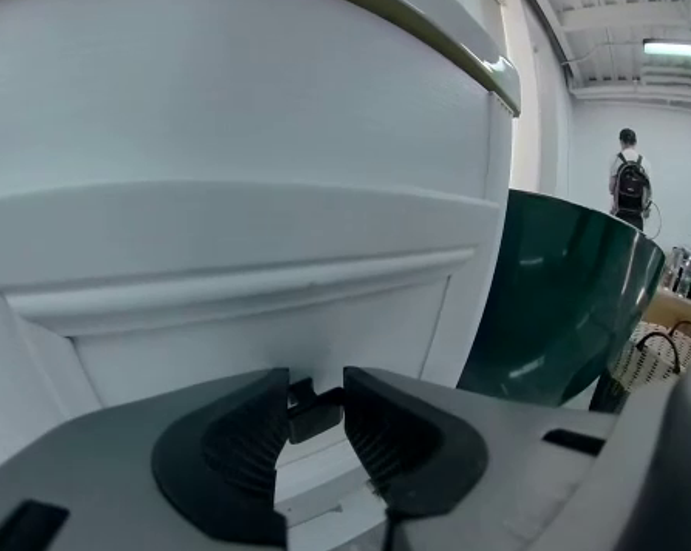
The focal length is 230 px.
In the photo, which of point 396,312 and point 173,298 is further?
point 396,312

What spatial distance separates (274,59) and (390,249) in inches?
3.62

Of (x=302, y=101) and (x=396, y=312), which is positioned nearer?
(x=302, y=101)

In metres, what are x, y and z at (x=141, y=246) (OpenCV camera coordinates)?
(-0.061, -0.008, 0.054)

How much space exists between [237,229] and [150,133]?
0.043 metres

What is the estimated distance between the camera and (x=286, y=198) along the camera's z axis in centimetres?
7.6

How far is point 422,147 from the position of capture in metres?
0.110

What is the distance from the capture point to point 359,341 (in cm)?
11.7

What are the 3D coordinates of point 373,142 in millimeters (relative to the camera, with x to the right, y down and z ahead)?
(14, -60, 97)

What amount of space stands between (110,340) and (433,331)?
0.532 ft

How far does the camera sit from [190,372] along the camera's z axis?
0.268ft

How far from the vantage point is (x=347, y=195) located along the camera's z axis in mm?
89

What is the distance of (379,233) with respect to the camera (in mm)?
101

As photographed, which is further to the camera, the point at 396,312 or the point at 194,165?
the point at 396,312

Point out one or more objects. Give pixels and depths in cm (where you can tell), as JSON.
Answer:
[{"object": "dark green tub", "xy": [566, 292]}, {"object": "white drawer", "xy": [272, 327], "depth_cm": 9.4}, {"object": "small dark drawer handle", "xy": [314, 417], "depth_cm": 9.8}]

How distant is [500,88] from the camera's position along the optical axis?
0.443 ft

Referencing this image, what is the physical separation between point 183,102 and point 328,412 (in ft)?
0.447

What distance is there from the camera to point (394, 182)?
0.107 m
